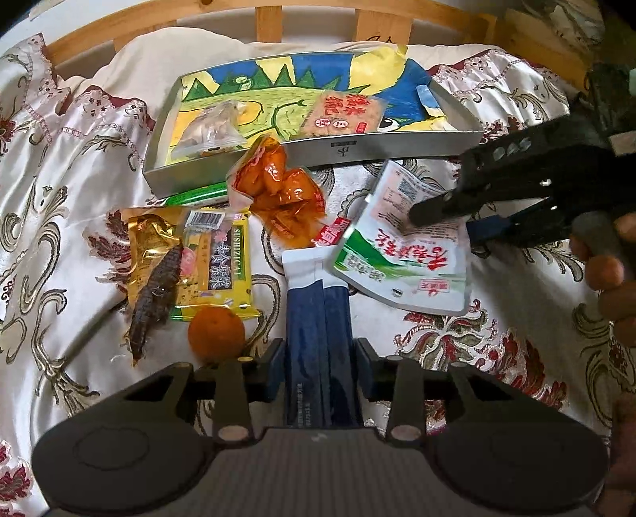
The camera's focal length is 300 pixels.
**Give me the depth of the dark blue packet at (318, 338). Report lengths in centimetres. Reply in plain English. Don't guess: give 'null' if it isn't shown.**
The dark blue packet at (318, 338) is at a depth of 14.6 cm.

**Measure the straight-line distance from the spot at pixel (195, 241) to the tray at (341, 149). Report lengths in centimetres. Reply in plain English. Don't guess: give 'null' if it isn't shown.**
From the spot at pixel (195, 241) to the tray at (341, 149) it is 15.0 cm.

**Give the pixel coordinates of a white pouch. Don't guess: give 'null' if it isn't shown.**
(401, 255)

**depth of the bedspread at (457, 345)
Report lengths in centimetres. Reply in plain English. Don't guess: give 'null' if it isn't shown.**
The camera depth at the bedspread at (457, 345) is 17.1 cm.

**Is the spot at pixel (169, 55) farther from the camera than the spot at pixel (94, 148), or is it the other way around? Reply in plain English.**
Checking the spot at pixel (169, 55) against the spot at pixel (94, 148), the farther from the camera turns out to be the spot at pixel (169, 55).

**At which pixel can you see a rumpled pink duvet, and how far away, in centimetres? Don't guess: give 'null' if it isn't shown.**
null

